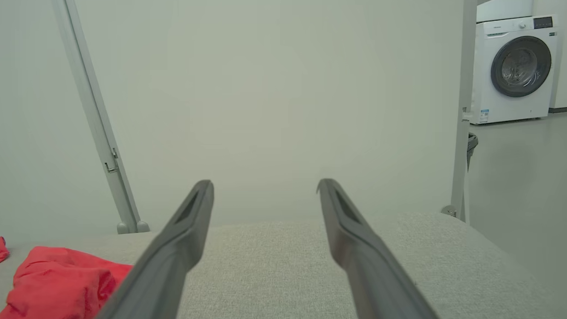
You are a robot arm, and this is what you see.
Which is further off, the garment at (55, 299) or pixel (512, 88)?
pixel (512, 88)
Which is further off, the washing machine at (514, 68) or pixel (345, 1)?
the washing machine at (514, 68)
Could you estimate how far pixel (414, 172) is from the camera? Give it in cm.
71.9 cm
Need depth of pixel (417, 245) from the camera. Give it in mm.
392 mm
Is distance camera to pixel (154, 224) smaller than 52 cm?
no
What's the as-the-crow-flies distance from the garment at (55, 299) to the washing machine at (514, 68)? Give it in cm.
307.0 cm
